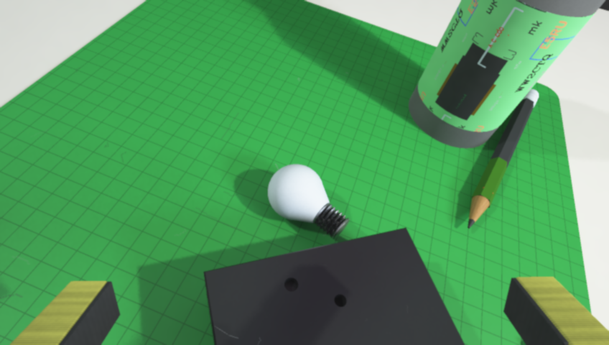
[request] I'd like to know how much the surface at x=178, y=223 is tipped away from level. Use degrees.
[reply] 0 degrees.
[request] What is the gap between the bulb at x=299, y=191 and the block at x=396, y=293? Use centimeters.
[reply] 1.0 cm.
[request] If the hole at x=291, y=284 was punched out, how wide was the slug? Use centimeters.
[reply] 0.5 cm.
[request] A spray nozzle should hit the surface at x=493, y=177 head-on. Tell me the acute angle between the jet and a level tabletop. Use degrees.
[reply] 89 degrees.
